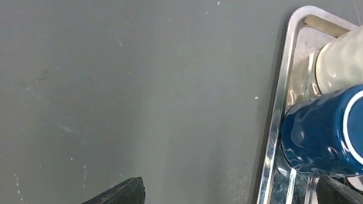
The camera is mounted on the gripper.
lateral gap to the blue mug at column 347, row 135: 10.0 centimeters right
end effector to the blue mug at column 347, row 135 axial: 9.0 centimeters
